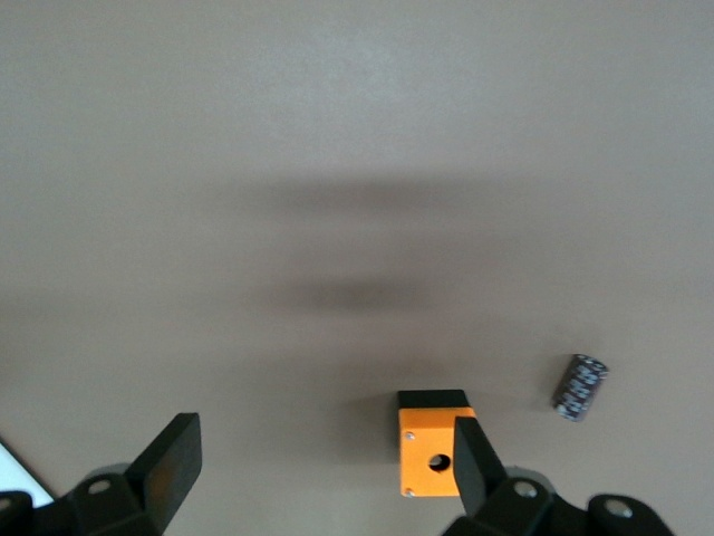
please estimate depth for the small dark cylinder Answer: Depth: 419 mm.
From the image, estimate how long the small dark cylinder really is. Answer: My estimate is 67 mm.
